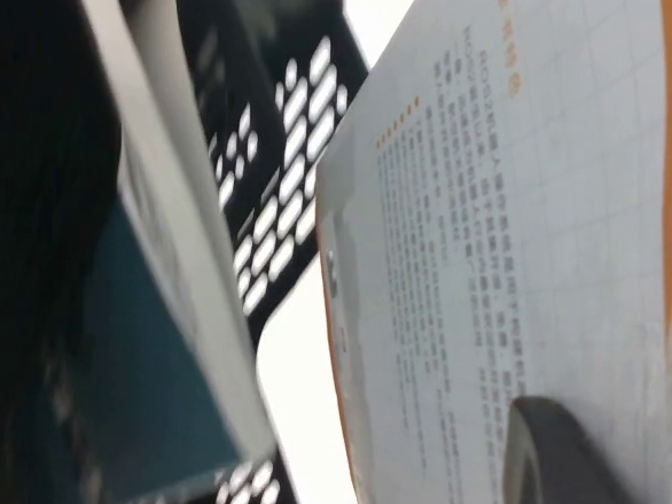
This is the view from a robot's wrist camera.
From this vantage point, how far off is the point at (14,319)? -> about 308 millimetres
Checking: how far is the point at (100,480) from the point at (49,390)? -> about 46 millimetres
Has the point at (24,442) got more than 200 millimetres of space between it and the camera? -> yes
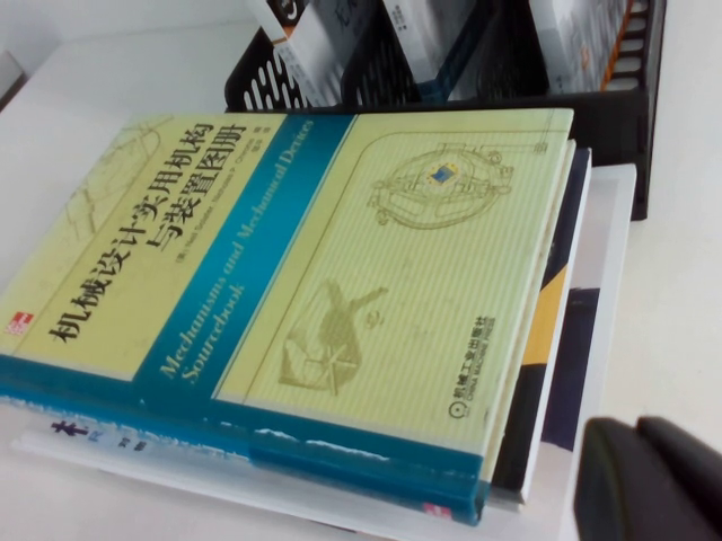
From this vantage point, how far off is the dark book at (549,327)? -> about 278 millimetres
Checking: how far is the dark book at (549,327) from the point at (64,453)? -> about 251 millimetres
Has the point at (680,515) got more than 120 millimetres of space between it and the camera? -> no
